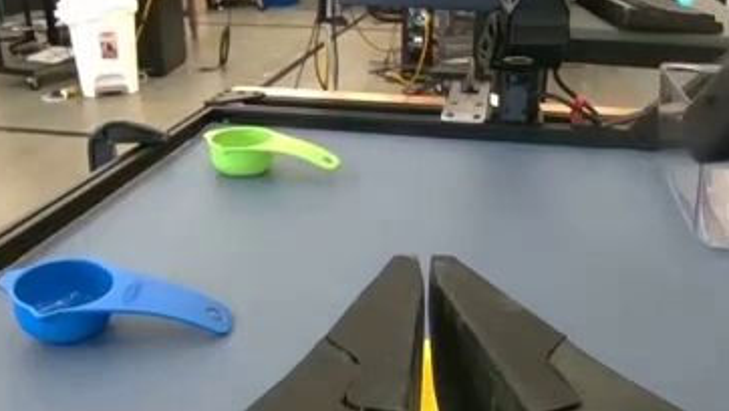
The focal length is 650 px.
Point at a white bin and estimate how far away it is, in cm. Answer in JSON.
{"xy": [99, 13], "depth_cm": 383.1}
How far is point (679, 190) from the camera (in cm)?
57.7
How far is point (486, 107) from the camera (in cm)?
77.6
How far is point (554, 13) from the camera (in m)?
0.672
